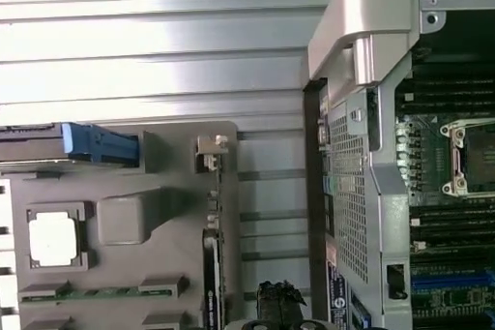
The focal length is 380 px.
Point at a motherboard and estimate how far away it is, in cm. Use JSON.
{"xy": [484, 129], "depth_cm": 36.0}
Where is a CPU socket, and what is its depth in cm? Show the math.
Position in the image: (492, 149)
Edges: (489, 118), (492, 196)
Span in pixels = √((492 − 489)² + (196 − 118)²) = 78 px
Real span ≈ 7.5 cm
Depth = focal length × real span ÷ span in pixels = 380 × 7.5 ÷ 78 = 36.5 cm
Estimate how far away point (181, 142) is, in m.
0.367
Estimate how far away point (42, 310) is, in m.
0.363
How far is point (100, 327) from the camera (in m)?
0.366
